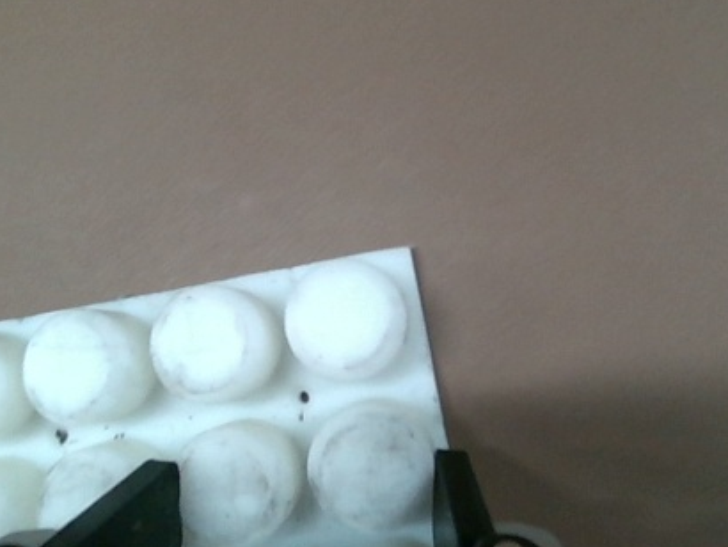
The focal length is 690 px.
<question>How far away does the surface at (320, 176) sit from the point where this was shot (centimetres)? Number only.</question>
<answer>17.6</answer>
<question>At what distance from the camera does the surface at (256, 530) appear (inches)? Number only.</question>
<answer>6.0</answer>
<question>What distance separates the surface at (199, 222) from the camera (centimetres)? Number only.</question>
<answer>17.9</answer>
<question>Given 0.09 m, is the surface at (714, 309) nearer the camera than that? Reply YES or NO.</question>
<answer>NO</answer>
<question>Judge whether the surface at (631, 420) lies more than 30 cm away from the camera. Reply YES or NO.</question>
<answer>NO</answer>
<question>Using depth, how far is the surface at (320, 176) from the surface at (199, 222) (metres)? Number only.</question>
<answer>0.034</answer>
